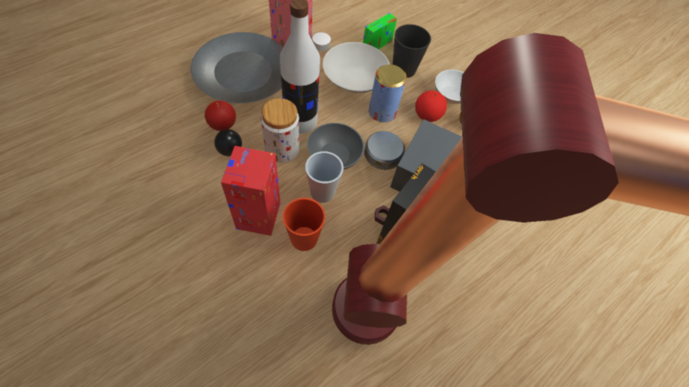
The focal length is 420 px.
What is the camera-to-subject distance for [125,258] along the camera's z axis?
0.769 meters

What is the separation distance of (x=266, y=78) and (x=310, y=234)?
1.547 feet

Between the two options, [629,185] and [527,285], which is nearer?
[629,185]

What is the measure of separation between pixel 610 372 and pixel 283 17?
38.43 inches

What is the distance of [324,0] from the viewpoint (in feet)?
3.878

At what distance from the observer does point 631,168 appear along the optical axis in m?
0.285

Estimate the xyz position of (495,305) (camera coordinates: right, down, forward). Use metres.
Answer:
(0.280, 0.207, 0.783)

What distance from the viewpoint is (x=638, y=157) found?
0.926 ft

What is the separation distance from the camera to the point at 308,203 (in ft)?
2.490

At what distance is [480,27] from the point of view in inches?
46.44

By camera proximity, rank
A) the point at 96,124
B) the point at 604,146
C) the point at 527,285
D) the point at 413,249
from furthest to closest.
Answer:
1. the point at 96,124
2. the point at 527,285
3. the point at 413,249
4. the point at 604,146

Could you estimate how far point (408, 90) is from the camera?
1.037 m

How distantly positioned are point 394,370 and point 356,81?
2.157 ft

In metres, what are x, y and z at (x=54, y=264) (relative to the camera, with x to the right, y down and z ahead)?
(-0.516, 0.127, 0.753)

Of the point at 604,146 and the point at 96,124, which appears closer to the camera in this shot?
the point at 604,146

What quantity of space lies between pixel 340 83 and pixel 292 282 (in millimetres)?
504

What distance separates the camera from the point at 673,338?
0.779 m

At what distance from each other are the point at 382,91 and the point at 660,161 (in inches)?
25.65

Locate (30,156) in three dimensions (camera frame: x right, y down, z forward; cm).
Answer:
(-63.8, -7.6, 85.8)

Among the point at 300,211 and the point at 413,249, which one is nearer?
the point at 413,249

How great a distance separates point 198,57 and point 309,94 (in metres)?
0.349

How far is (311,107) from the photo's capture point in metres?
0.881

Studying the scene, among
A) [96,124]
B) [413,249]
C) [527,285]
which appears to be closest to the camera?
[413,249]
